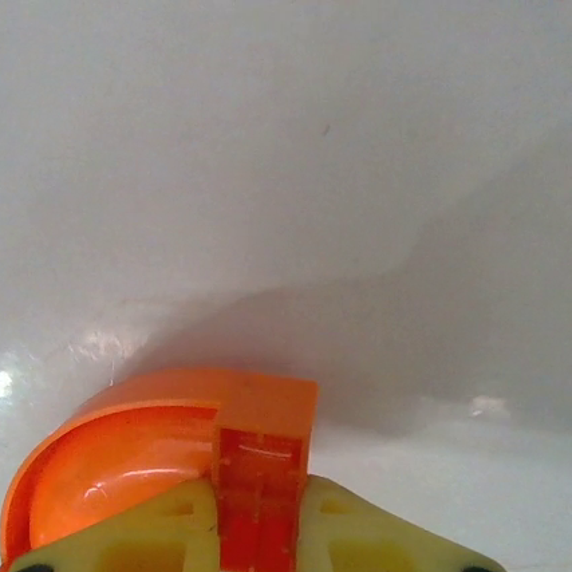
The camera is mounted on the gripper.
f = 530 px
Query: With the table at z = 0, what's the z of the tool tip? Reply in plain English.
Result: I'd estimate 26 mm.
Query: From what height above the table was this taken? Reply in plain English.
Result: It's 103 mm up.
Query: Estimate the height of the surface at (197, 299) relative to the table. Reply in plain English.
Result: Its height is 0 mm.
